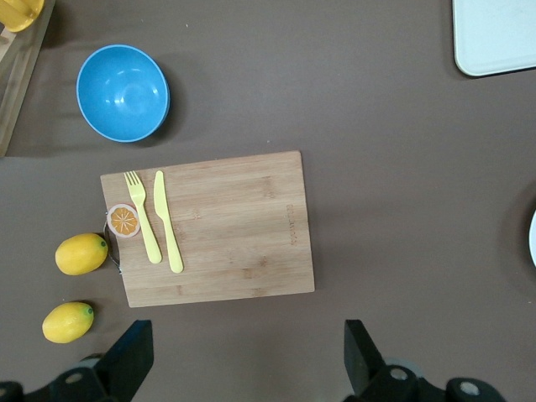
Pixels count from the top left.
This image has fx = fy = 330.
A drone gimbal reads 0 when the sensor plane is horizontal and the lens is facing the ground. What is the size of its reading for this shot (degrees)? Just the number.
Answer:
11
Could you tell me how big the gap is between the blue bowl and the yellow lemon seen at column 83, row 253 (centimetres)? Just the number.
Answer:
16.1
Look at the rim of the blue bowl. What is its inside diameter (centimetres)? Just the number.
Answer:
12.5
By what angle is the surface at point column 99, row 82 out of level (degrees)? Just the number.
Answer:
49
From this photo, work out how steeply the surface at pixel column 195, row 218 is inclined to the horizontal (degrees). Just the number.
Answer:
1
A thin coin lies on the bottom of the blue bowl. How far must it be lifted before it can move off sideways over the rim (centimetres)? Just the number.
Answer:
4.3
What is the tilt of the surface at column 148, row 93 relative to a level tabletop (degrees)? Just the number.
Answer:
9
